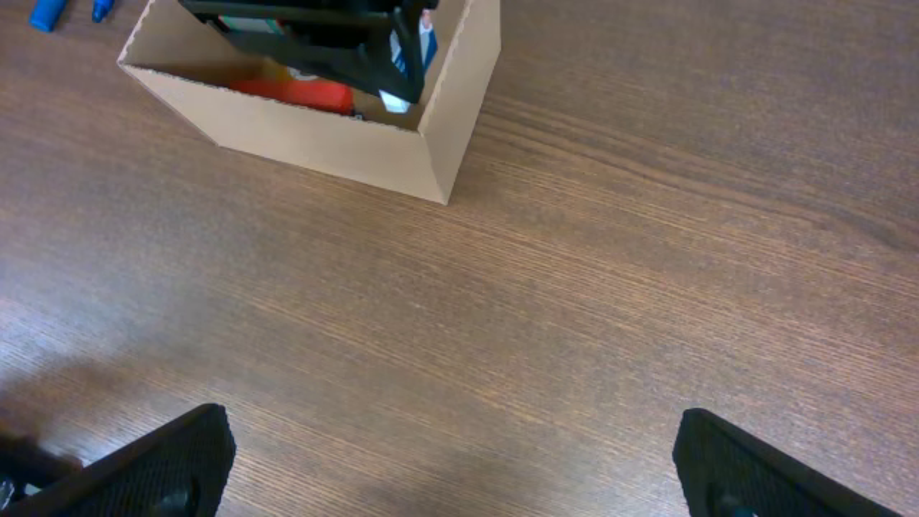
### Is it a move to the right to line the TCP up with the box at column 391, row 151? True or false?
False.

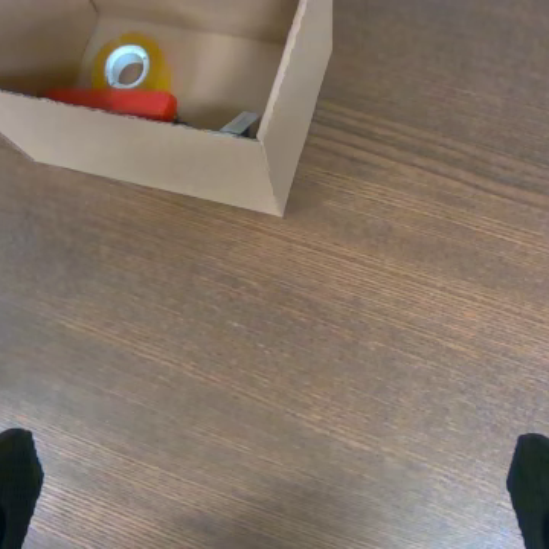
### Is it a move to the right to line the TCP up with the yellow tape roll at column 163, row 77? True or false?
False.

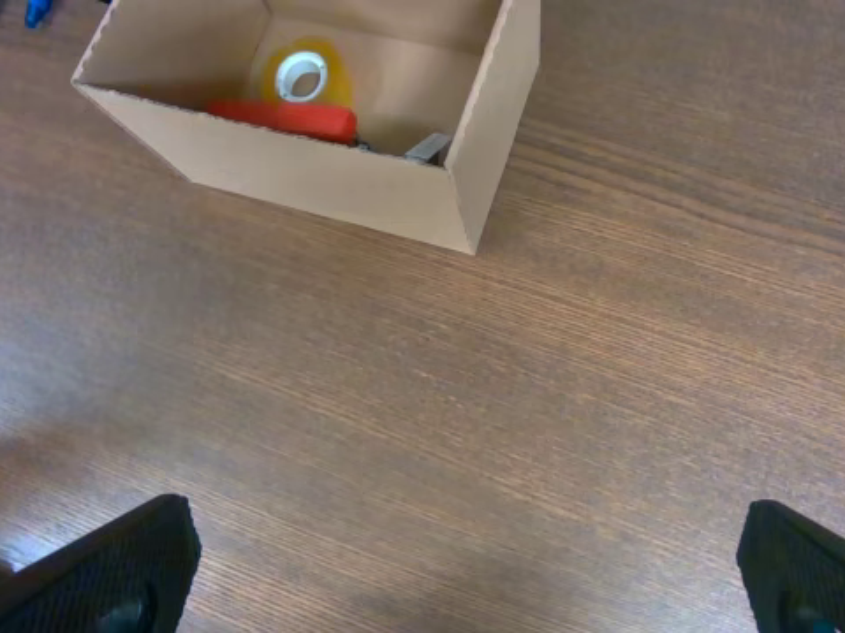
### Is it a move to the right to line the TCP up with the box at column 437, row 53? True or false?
False.

